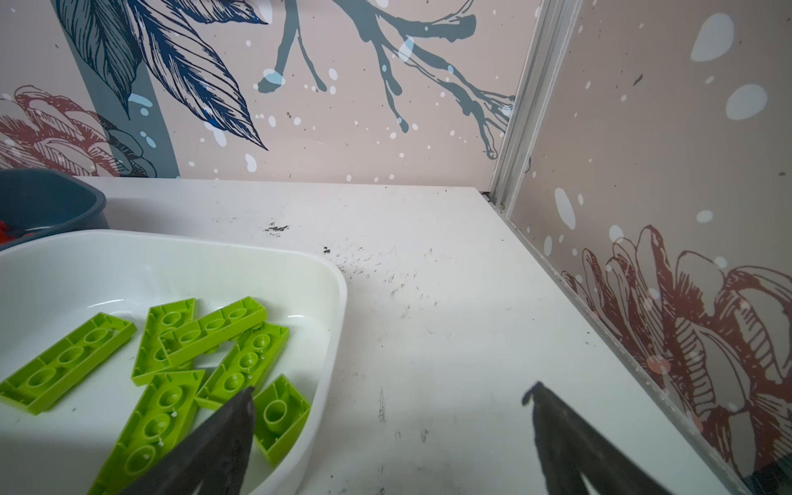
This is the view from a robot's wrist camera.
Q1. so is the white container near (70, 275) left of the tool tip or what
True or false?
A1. true

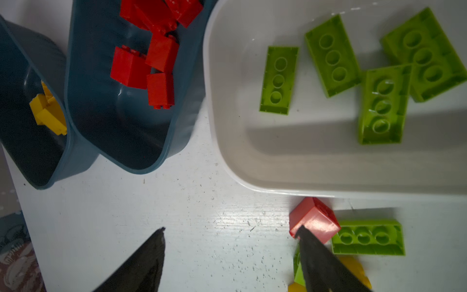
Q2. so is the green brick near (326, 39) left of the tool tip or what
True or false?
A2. false

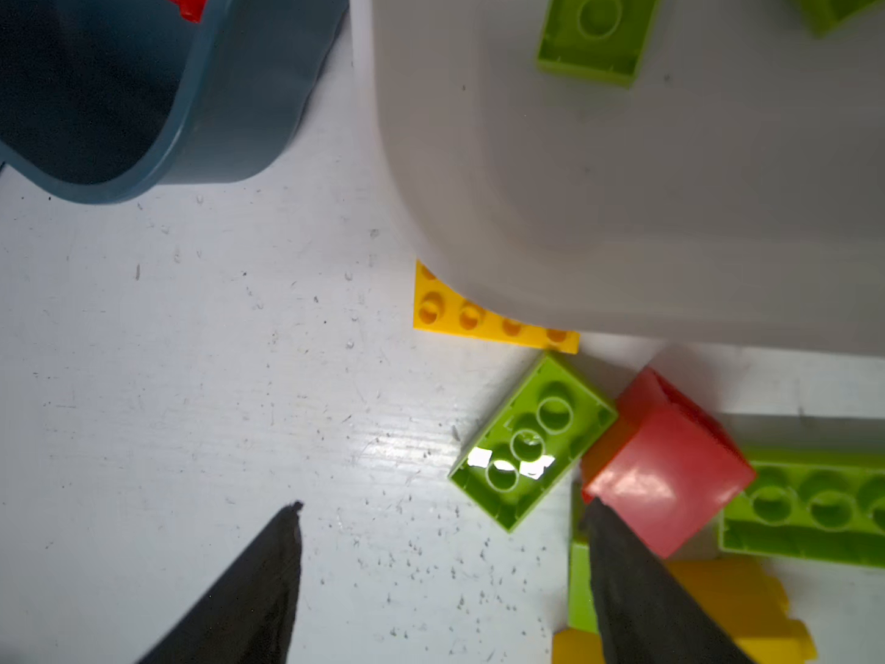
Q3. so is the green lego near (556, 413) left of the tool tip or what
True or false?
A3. false

